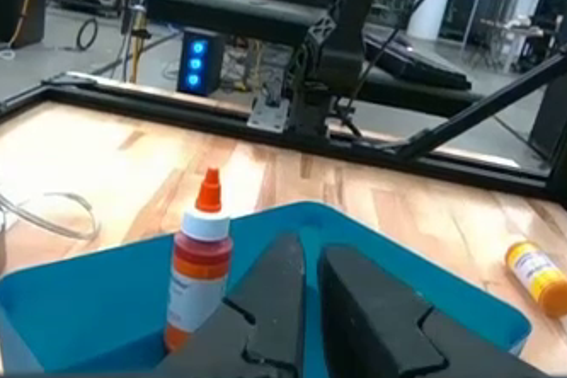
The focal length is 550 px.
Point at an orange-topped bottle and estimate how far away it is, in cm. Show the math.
Location: (203, 242)
Edge pixels: (172, 258), (228, 264)
Span in the image = √((228 - 172)² + (264 - 258)²) = 56 px
True span ≈ 3.4 cm
Distance = focal length · true span / span in the image = 550 · 3.4 / 56 = 33.4 cm
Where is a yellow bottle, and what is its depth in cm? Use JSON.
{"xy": [555, 293], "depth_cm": 52.3}
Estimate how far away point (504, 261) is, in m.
0.648
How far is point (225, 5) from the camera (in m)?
1.642
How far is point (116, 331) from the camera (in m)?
0.354
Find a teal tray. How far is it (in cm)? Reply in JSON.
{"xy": [55, 300], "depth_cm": 31.6}
